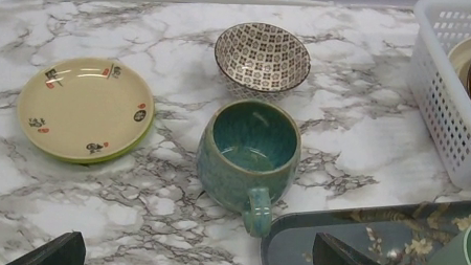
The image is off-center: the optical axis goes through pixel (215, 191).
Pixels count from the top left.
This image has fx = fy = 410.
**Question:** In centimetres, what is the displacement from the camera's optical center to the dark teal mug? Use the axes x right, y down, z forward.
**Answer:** 4.0, -4.8, 47.7

